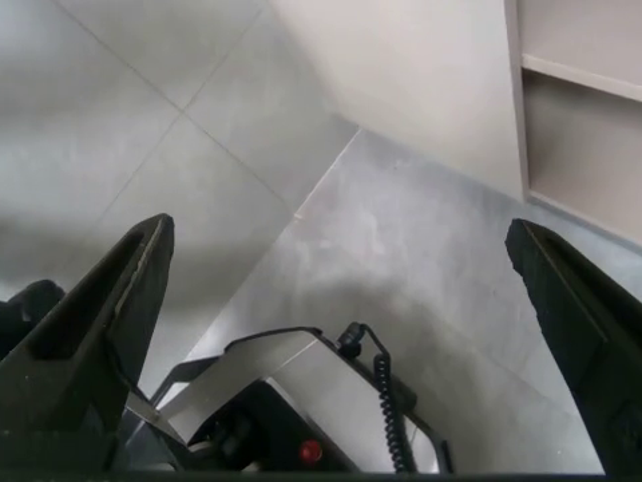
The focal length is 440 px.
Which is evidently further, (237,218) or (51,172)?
(237,218)

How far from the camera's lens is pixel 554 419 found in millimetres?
652

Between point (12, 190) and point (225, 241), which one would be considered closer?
point (12, 190)

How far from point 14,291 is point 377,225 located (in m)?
0.644

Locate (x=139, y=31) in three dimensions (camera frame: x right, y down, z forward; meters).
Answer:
(-0.249, -0.287, 0.593)

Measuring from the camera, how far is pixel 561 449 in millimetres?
637

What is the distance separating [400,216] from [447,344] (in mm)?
269

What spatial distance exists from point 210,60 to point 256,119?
142mm

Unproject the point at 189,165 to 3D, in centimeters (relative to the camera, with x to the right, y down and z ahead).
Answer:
(-22.9, -13.1, 75.7)

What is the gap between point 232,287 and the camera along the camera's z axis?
38.87 inches

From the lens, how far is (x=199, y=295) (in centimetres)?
93.9

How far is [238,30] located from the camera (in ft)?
2.236

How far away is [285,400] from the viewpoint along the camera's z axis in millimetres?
738

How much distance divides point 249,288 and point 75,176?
45.2 cm

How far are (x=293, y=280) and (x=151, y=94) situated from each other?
0.464m

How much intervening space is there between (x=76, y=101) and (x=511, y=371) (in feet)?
2.478

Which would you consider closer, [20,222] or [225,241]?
[20,222]

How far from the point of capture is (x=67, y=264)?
70.3 cm

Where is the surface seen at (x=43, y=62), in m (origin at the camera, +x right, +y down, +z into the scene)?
(-0.346, -0.223, 0.535)

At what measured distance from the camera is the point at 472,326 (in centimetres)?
75.0

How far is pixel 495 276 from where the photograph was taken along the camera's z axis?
762mm
